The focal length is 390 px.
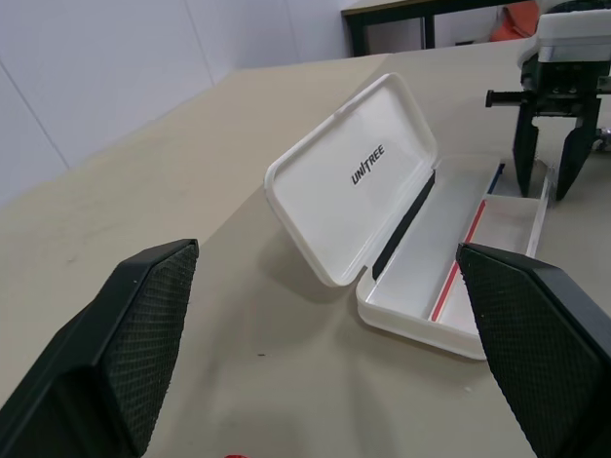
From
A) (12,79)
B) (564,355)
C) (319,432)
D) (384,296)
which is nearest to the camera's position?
(564,355)

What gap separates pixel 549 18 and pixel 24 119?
65.2 cm

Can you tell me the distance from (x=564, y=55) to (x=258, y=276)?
254 mm

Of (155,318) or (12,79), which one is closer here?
(155,318)

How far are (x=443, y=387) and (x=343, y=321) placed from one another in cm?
7.1

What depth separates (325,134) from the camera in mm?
257

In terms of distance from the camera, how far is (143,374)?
0.068 meters

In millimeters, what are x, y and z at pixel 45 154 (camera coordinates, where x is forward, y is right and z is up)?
(589, -404, 116)

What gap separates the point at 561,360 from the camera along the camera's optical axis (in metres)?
0.064

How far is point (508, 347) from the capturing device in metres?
0.080

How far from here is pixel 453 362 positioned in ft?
0.654

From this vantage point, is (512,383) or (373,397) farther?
(373,397)

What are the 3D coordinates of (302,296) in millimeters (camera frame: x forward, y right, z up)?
(265, -2, -47)

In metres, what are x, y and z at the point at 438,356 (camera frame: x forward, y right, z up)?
(0.205, 0.071, -0.068)

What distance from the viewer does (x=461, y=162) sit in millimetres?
355

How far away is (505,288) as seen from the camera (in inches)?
3.18

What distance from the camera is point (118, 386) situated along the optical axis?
6.0cm

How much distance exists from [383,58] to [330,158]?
0.610 metres

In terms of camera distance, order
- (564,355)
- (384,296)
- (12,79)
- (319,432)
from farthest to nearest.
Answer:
(12,79) → (384,296) → (319,432) → (564,355)

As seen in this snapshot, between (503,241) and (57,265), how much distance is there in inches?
15.93

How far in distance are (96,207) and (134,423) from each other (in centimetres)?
48.1

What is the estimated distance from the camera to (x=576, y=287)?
0.229ft
